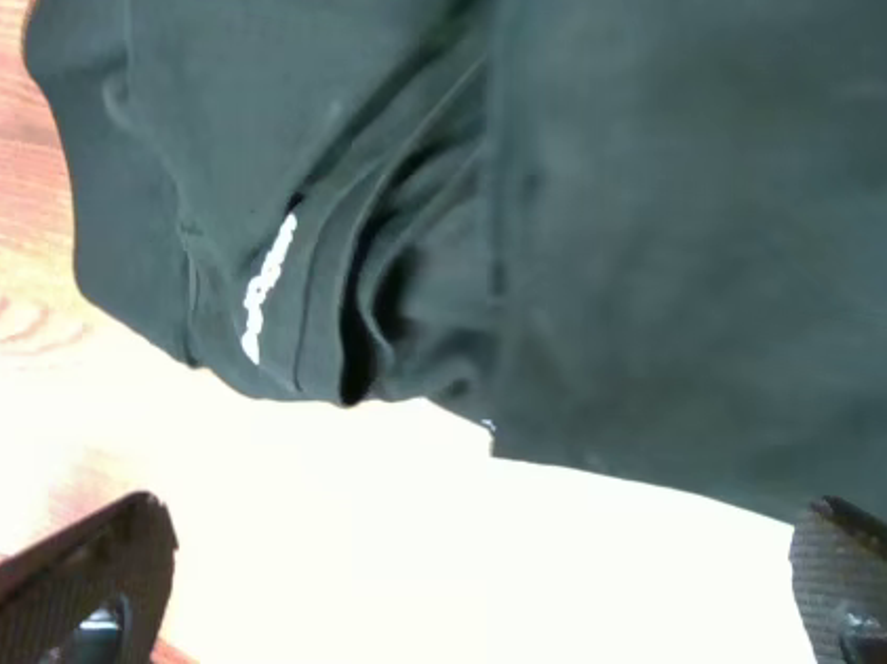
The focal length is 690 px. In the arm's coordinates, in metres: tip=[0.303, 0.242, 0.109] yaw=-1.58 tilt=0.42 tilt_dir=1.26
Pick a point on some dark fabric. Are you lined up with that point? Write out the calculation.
Dark fabric: pixel (662, 298)
Spot straight below the gripper: (622, 322)
Offset right in the picture ≈ 0.010 m
Offset up in the picture ≈ 0.007 m
Picture right, in the arm's axes = (cos(yaw), sin(yaw)) = (cos(-1.58), sin(-1.58)) = (-0.009, -1.000)
Picture up, in the arm's axes = (-sin(yaw), cos(yaw)) = (1.000, -0.009)
Move = offset right × picture right + offset up × picture up = 0.010 × (-0.009, -1.000) + 0.007 × (1.000, -0.009) = (0.007, -0.010) m
Target = tip + move = (0.303, 0.242) + (0.007, -0.010) = (0.310, 0.232) m
Distance to move = √(0.007² + (-0.010)²) = 0.012 m
Lined up (within 0.02 m)? 0.012 < 0.02, so yes
